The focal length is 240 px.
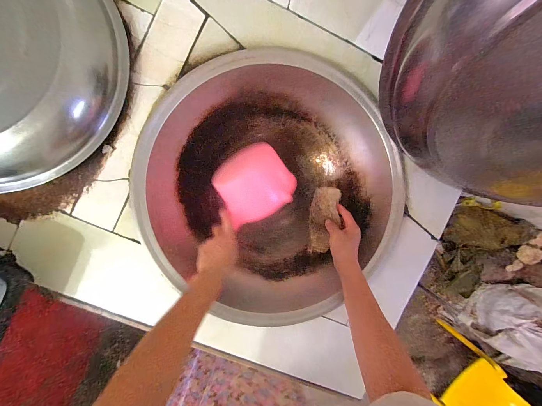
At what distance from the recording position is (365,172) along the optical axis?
55.8 centimetres

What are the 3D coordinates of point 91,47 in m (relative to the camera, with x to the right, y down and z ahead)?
(-0.299, -0.259, 0.390)

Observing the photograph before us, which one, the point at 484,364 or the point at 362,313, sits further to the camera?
the point at 484,364

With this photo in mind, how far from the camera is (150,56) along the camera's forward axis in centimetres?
44.1

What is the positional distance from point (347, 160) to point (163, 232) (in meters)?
0.450

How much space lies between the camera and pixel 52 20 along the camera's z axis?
35.8 cm

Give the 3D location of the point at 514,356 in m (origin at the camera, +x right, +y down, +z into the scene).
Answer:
(1.015, 0.642, 0.981)

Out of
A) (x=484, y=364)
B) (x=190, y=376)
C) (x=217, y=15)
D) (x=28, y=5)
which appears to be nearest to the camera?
(x=28, y=5)

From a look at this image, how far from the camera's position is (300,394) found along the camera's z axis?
58.9cm

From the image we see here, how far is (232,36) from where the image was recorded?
45.5 cm

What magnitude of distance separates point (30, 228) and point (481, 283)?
157.3 cm

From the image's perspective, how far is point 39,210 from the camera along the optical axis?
0.437 m

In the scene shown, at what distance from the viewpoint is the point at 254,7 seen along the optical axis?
45.6cm

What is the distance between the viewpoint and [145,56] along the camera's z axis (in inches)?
17.27

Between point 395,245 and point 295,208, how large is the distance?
25.6 cm

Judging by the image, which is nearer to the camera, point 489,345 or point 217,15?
point 217,15

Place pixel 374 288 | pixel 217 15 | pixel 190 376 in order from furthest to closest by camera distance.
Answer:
pixel 190 376
pixel 374 288
pixel 217 15

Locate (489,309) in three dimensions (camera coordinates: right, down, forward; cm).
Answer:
(97.1, 47.2, 104.4)

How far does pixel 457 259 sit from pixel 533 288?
0.864 feet

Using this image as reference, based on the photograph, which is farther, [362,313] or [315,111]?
[315,111]

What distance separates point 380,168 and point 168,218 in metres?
0.468

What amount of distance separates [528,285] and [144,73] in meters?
1.552

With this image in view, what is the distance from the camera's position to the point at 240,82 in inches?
19.98
